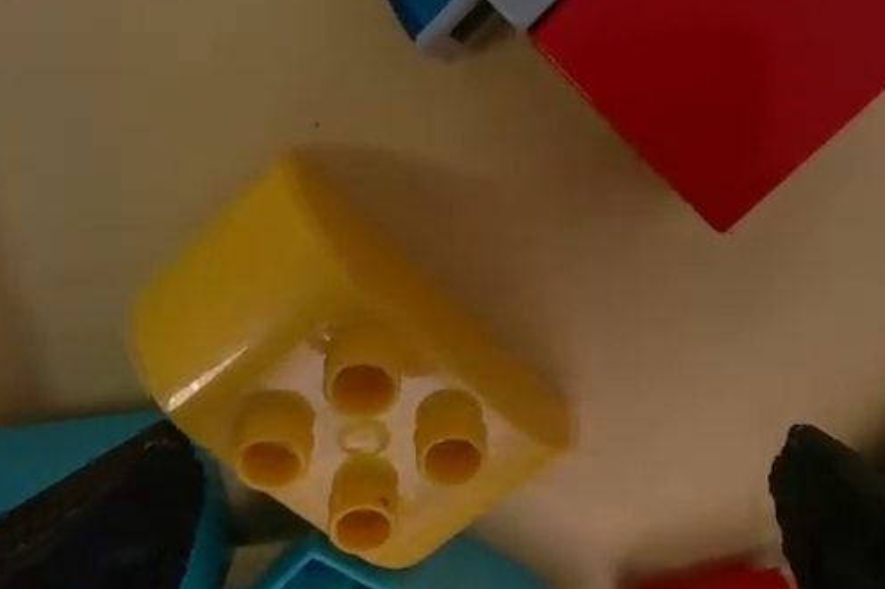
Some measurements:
Input: What's the sideways correction so the jaws line up with the yellow block at [307, 356]?
A: left 0.02 m
B: right 0.02 m
Output: A
